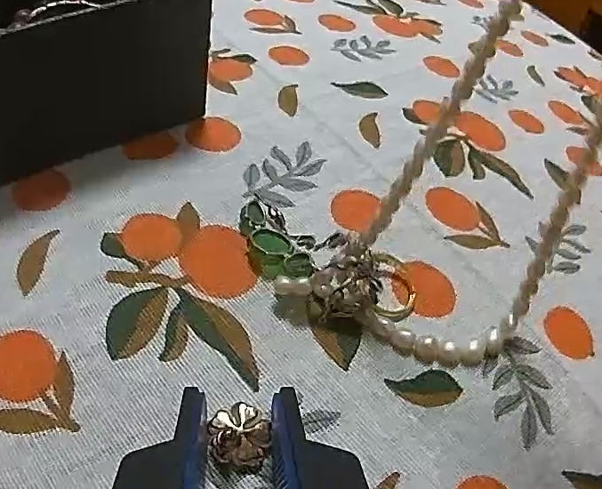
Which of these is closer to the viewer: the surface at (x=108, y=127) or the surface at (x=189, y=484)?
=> the surface at (x=189, y=484)
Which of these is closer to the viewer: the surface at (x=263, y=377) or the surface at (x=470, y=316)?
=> the surface at (x=263, y=377)
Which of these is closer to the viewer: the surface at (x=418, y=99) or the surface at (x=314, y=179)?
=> the surface at (x=314, y=179)
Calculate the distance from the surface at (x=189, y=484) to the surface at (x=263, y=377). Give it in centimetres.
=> 5.7cm
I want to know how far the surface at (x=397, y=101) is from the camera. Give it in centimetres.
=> 23.9cm
